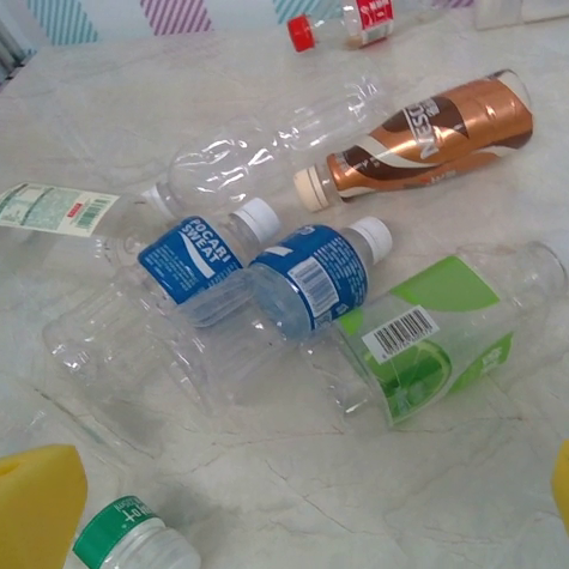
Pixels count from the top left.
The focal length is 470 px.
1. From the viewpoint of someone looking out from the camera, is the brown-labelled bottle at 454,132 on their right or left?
Right
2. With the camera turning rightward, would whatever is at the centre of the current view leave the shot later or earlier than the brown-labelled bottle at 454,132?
Earlier
